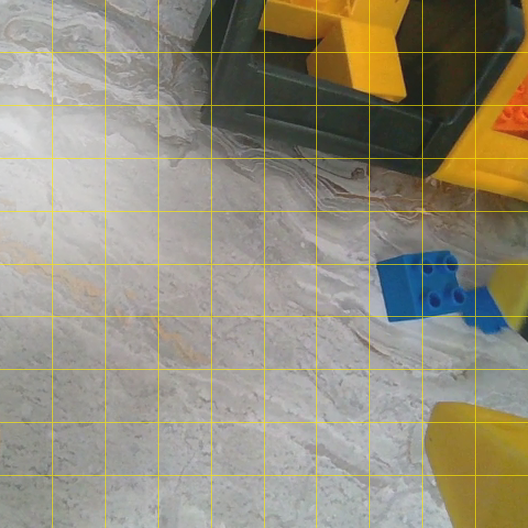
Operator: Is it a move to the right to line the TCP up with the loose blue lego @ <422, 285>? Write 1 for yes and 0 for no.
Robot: 1
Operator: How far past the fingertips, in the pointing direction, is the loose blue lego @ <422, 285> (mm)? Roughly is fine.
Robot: 114 millimeters
